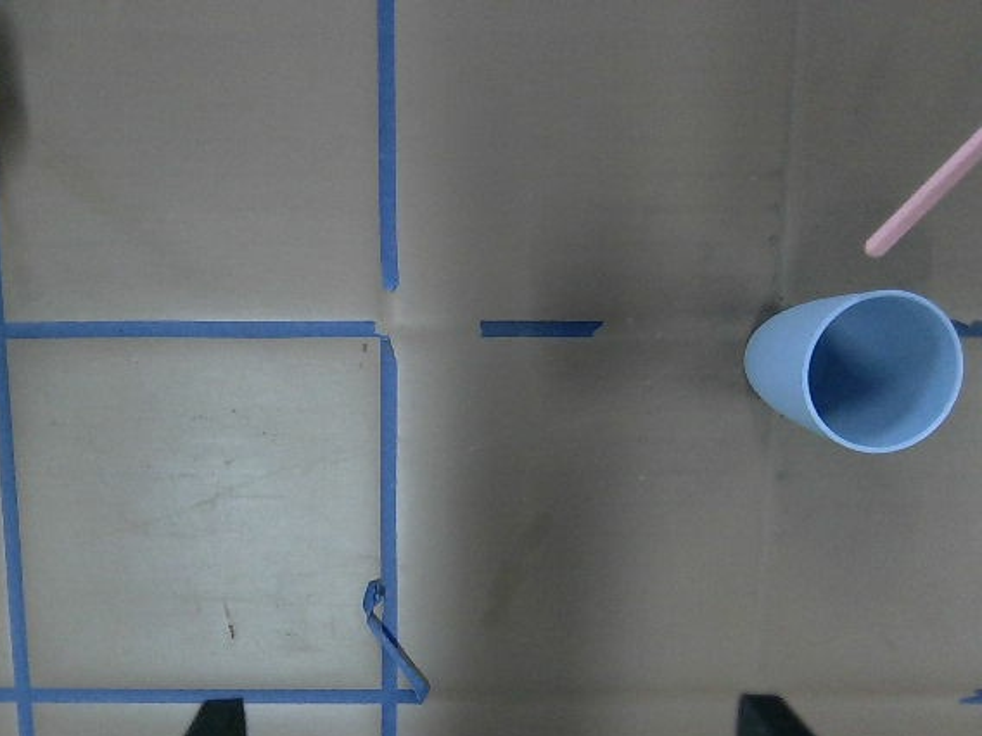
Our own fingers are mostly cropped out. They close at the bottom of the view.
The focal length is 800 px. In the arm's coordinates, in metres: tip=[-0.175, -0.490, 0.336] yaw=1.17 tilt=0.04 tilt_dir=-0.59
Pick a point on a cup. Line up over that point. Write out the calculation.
Cup: at (861, 367)
Spot straight below the gripper: (457, 432)
Error right in the image: about 0.229 m
Error up in the image: about 0.043 m
Image right, in the arm's axes = (cos(yaw), sin(yaw)) = (cos(1.17), sin(1.17)) = (0.390, 0.921)
Image up, in the arm's axes = (-sin(yaw), cos(yaw)) = (-0.921, 0.390)
Move = error right * image right + error up * image up = 0.229 * (0.390, 0.921) + 0.043 * (-0.921, 0.390) = (0.050, 0.228) m
Goal = tip + move = (-0.175, -0.490) + (0.050, 0.228) = (-0.125, -0.262) m
Length of the move = sqrt(0.050^2 + 0.228^2) = 0.233 m
Lined up before moving (within 0.02 m)? 0.233 >= 0.02, so no
